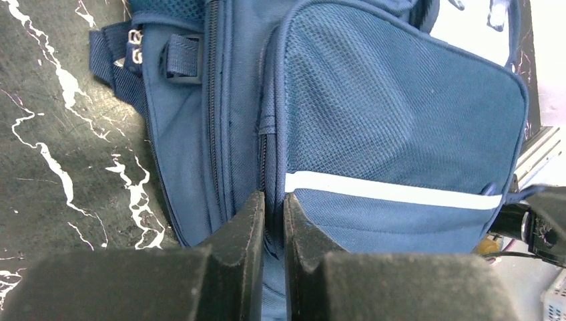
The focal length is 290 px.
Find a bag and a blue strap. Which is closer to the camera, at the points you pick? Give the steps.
Bag: pixel (303, 97), depth ≈ 14.0 cm
Blue strap: pixel (109, 39), depth ≈ 21.1 cm
Compare the depths: 14.0 < 21.1
Answer: bag
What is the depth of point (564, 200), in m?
0.24
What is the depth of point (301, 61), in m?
0.14
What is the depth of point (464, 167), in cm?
20.4
